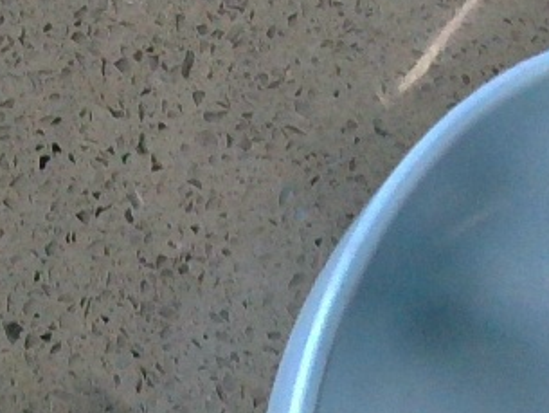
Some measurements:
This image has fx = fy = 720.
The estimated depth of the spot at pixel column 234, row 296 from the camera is 13 centimetres.
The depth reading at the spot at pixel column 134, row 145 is 13 centimetres.
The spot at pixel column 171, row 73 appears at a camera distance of 14 centimetres.
